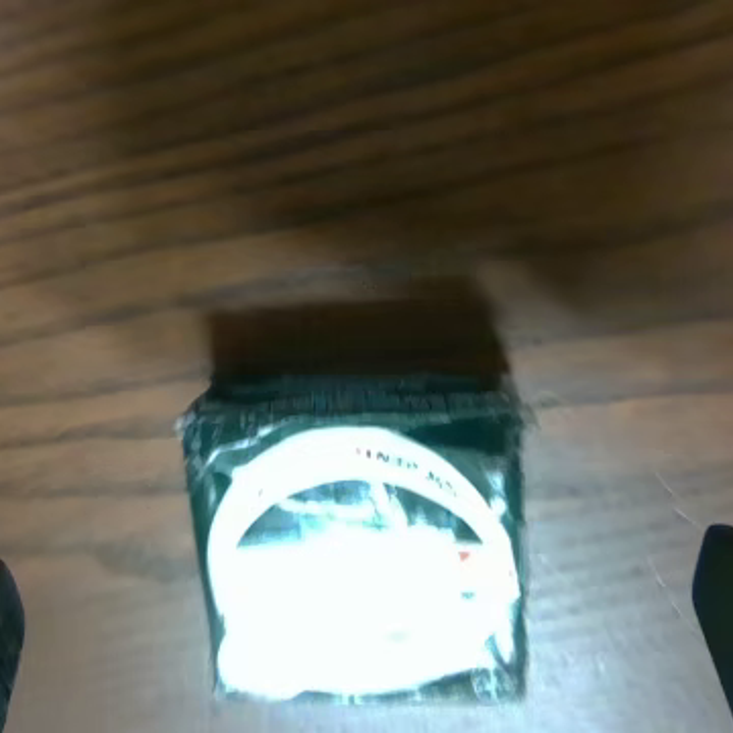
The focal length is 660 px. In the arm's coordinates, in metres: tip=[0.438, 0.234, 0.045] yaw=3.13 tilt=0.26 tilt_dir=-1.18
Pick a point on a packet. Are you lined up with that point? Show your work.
Packet: pixel (357, 534)
Spot straight below the gripper: (354, 529)
Error right in the image ≈ 0.001 m
Error up in the image ≈ -0.001 m
Image right, in the arm's axes = (cos(yaw), sin(yaw)) = (cos(3.13), sin(3.13)) = (-1.000, 0.012)
Image up, in the arm's axes = (-sin(yaw), cos(yaw)) = (-0.012, -1.000)
Move = error right · image right + error up · image up = 0.001 · (-1.000, 0.012) + (-0.001) · (-0.012, -1.000) = (-0.001, 0.001) m
Goal = tip + move = (0.438, 0.234) + (-0.001, 0.001) = (0.437, 0.235) m
Distance to move = √((-0.001)² + 0.001²) = 0.001 m
Lined up (within 0.02 m)? 0.001 < 0.02, so yes
